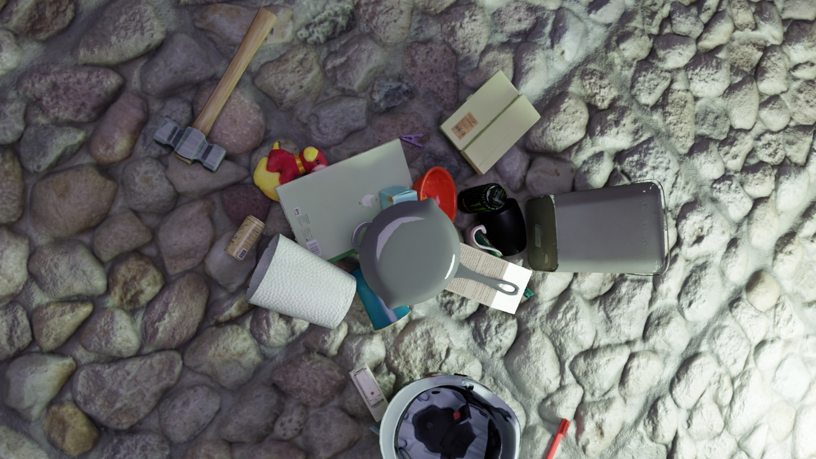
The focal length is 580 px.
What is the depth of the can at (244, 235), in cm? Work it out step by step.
Opposite edges: (258, 219), (232, 256)
Real size across the line of sight ≈ 8.3 cm
Apparent size = √((258 - 232)² + (256 - 219)²) = 45 px
Distance = focal length · real size / apparent size = 580 · 8.3 / 45 = 107.0 cm
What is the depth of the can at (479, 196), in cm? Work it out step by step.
Opposite edges: (457, 204), (506, 194)
Real size across the line of sight ≈ 9.9 cm
Apparent size = √((506 - 457)² + (204 - 194)²) = 50 px
Distance = focal length · real size / apparent size = 580 · 9.9 / 50 = 114.8 cm
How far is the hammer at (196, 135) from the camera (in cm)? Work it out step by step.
Opposite edges: (276, 16), (174, 153)
Real size across the line of sight ≈ 31.0 cm
Apparent size = √((276 - 174)² + (153 - 16)²) = 171 px
Distance = focal length · real size / apparent size = 580 · 31.0 / 171 = 105.1 cm
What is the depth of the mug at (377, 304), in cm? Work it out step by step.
Opposite edges: (358, 268), (388, 327)
Real size across the line of sight ≈ 12.5 cm
Apparent size = √((388 - 358)² + (327 - 268)²) = 66 px
Distance = focal length · real size / apparent size = 580 · 12.5 / 66 = 109.8 cm
